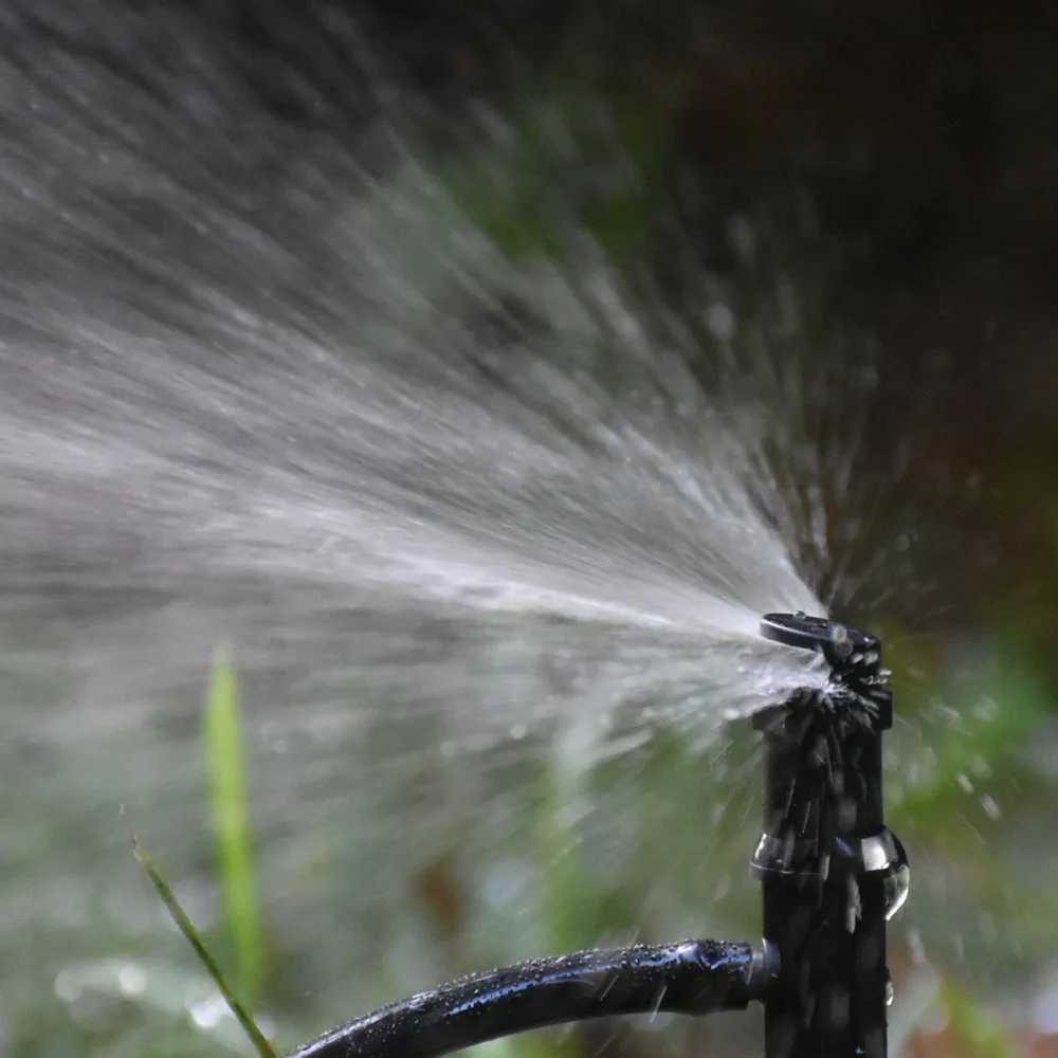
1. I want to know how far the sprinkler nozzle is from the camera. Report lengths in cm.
17.3
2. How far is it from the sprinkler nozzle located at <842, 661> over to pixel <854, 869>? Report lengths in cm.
2.1
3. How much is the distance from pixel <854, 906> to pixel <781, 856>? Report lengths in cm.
0.9
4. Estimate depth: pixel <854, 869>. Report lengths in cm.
17.7
